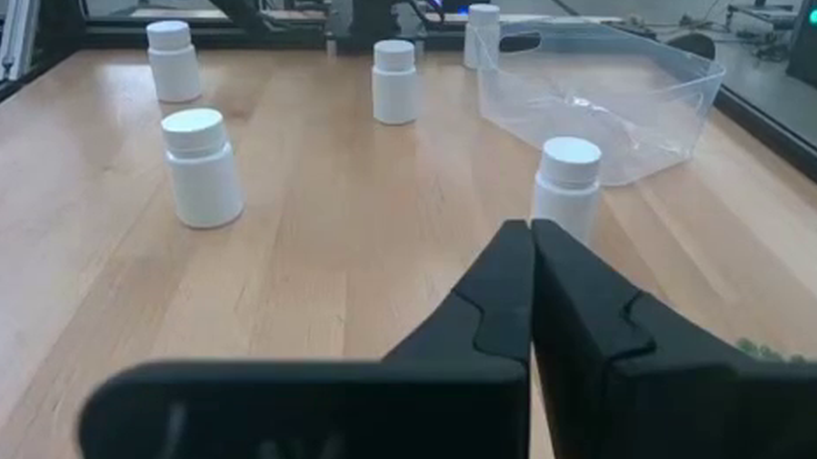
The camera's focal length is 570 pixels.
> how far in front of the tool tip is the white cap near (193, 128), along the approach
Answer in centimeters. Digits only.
23.0
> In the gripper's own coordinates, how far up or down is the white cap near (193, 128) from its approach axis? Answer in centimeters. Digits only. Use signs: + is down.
4.4
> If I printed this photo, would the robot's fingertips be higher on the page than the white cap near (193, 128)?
no
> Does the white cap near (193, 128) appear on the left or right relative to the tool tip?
left
